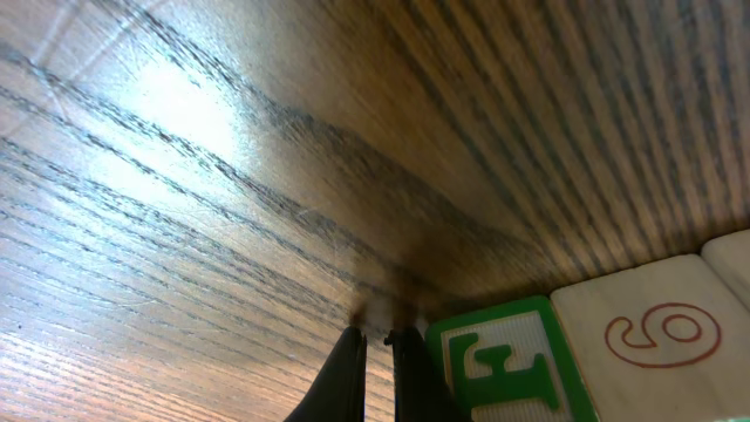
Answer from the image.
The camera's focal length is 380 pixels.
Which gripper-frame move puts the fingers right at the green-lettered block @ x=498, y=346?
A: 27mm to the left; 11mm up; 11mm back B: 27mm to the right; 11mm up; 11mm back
B
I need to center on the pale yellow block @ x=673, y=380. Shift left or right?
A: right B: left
A
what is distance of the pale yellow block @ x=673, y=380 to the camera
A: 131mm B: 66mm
B
